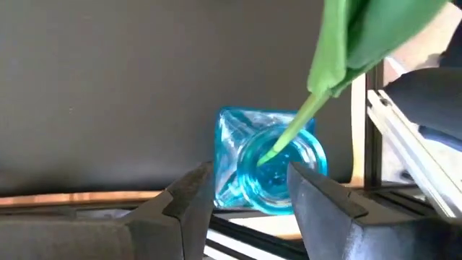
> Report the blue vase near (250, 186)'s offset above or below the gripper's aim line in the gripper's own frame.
Shift 1.3 cm down to line up.
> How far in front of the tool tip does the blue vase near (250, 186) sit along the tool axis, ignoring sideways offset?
The blue vase near (250, 186): 0.8 cm.
